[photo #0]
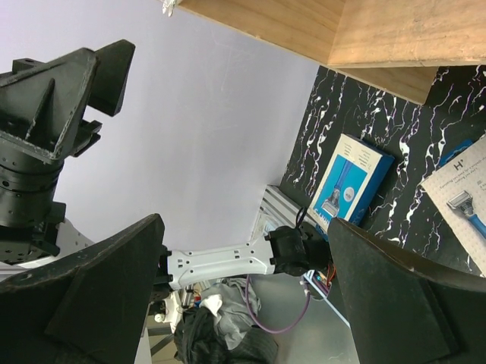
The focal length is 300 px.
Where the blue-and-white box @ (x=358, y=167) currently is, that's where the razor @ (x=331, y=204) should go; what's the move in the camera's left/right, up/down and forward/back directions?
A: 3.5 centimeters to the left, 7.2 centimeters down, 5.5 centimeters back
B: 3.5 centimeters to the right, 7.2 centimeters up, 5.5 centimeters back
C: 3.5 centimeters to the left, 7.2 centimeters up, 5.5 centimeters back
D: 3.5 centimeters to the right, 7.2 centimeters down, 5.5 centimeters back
B
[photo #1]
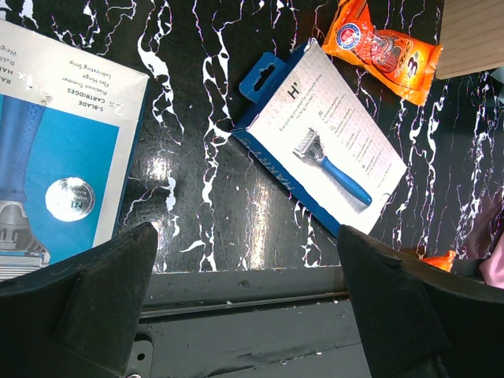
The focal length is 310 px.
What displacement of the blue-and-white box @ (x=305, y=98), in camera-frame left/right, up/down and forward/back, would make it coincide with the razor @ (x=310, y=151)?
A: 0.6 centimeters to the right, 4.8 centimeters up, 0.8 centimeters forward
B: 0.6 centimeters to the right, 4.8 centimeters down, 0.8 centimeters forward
B
